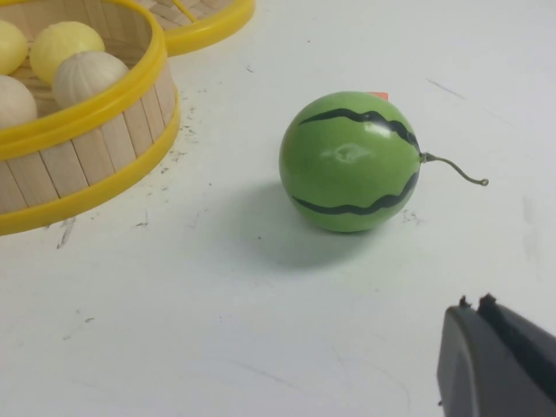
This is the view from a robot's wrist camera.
> Tell me the distance from the viewpoint to pixel (28, 186). (in centimeters) Format: JSON
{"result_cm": 30.6}
> Judging by depth only, is pixel (428, 251) nearer to the viewer than pixel (191, 138)? Format: JSON
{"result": true}
> Checking: how far is pixel (471, 80) from my camera right now? (in centimeters) Format: JSON
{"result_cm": 42.4}
> Say the depth of pixel (76, 65). (in centimeters) Format: JSON
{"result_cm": 34.1}
> Guess how far pixel (17, 220) is from the lens. (in centimeters) Format: JSON
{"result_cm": 31.7}
> How far away does pixel (71, 82) sit from the point where this was shot? (in centimeters) Format: JSON
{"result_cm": 33.8}
> what's the real distance pixel (71, 82) to pixel (17, 220)
(in centimeters) Format: JSON
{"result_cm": 9.4}
> From pixel (471, 80), how far is pixel (191, 138)? (in centimeters) Format: JSON
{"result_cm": 22.6}
